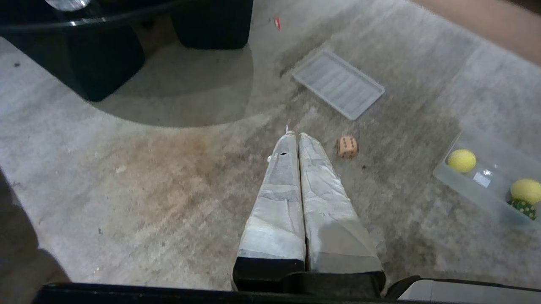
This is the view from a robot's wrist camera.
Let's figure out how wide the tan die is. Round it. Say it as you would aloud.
Six centimetres
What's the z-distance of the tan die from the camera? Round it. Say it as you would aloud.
Seventy-eight centimetres
